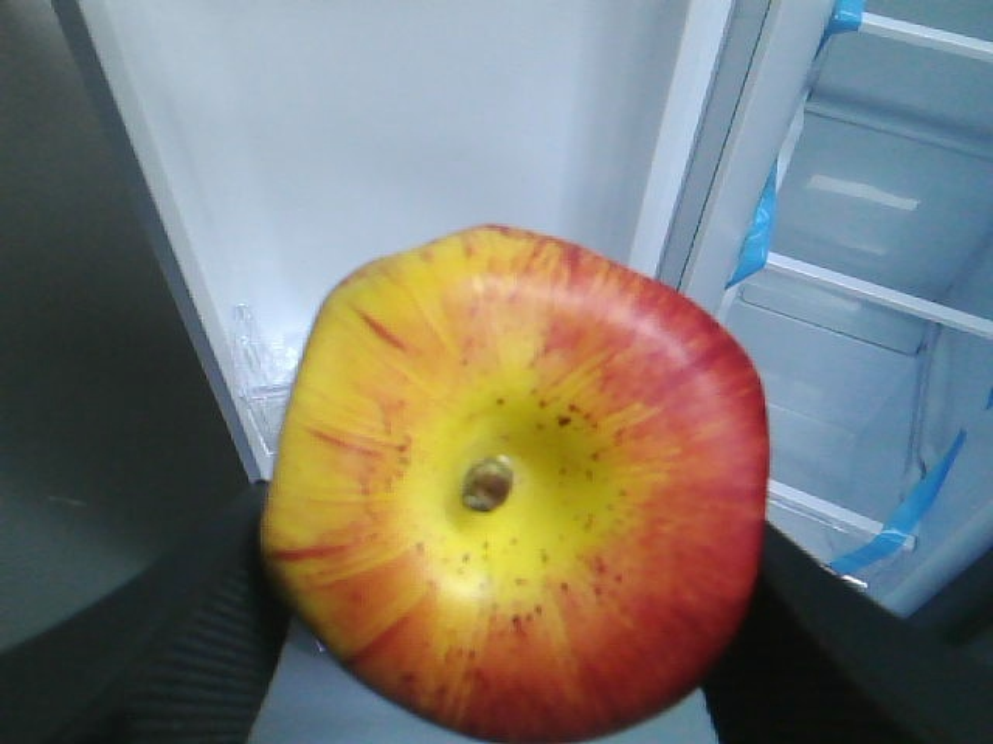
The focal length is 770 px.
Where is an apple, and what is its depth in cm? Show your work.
Position in the image: (512, 523)
Edge pixels: (285, 426), (758, 553)
Apparent size = √((758 - 285)² + (553 - 426)²) = 490 px
Physical size ≈ 5.7 cm
Distance from the camera = focal length × physical size / apparent size = 770 × 5.7 / 490 = 9.0 cm
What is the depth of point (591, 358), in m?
0.094
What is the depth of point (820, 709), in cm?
6.5
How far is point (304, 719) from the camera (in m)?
0.877
